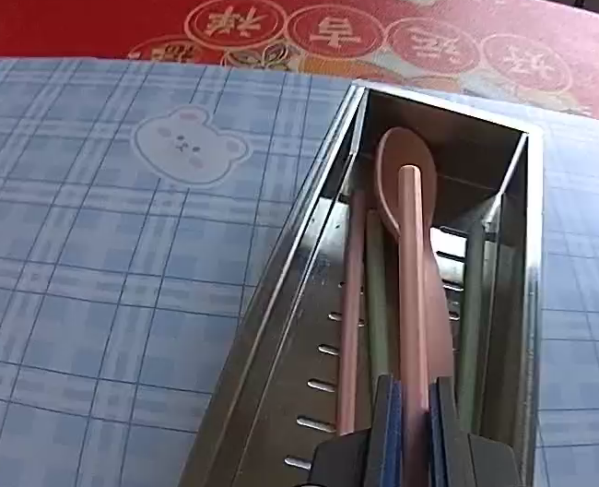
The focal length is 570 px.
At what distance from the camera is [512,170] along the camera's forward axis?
265mm

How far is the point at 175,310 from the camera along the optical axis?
22.8cm

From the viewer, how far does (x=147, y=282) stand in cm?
23.6

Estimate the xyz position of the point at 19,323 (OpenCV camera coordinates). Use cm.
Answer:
(-11.9, 3.2, 21.7)

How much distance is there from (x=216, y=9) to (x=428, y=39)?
0.16 m

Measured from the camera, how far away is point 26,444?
7.24 inches

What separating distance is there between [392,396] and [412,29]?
14.09 inches

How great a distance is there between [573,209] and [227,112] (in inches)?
7.91

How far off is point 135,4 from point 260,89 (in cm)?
16.0

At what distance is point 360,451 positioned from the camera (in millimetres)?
94

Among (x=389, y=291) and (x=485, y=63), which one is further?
(x=485, y=63)

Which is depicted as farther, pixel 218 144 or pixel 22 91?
pixel 22 91

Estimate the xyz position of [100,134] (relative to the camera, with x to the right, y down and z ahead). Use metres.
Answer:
(-0.112, -0.059, 0.298)

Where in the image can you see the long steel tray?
(267, 362)

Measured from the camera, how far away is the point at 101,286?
9.17 inches

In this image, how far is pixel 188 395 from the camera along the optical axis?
0.20 m

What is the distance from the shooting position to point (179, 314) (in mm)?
226

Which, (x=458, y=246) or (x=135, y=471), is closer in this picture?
(x=135, y=471)
